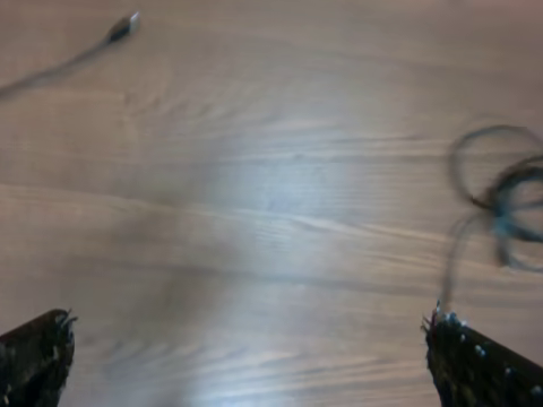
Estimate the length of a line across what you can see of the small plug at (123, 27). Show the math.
Actual size ≈ 4.4 cm
Opposite edges: (106, 36), (139, 20)
Apparent size = √((139 − 106)² + (36 − 20)²) = 37 px
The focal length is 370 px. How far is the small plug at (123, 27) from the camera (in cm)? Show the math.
Distance from the camera = focal length × actual size ÷ apparent size = 370 × 4.4 ÷ 37 = 44.0 cm
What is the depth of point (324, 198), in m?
0.456
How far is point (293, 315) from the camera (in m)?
0.446
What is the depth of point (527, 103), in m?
0.495
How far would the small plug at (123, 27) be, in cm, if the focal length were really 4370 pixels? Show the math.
Distance from the camera = focal length × actual size ÷ apparent size = 4370 × 4.4 ÷ 37 = 519.7 cm
